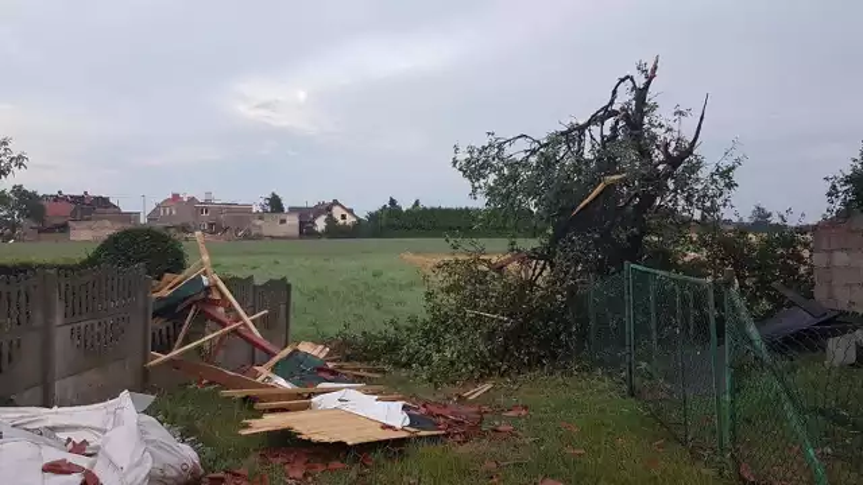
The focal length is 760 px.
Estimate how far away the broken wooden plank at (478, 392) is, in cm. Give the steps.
Edge pixels: (464, 398), (493, 384)
Real span ≈ 35.9 cm
Apparent span = √((493 - 464)² + (398 - 384)²) = 32 px
Distance = focal length × real span / apparent span = 760 × 35.9 / 32 = 852.6 cm
